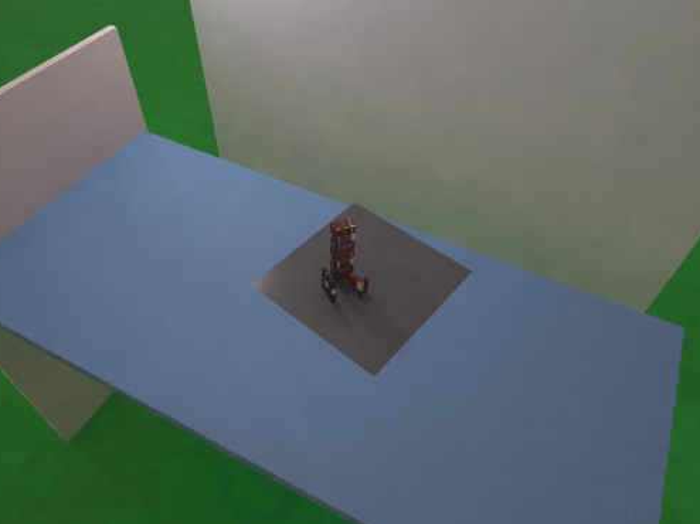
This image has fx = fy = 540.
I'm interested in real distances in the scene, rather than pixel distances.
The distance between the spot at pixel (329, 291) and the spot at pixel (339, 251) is 85 mm.
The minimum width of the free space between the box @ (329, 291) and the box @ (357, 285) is 38 mm.
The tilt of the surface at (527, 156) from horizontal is 90°.
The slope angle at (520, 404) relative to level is 0°.
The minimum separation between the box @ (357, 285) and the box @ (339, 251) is 22 mm.
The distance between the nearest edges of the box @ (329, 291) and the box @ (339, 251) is 21 mm.
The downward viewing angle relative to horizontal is 48°.
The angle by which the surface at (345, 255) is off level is 90°.
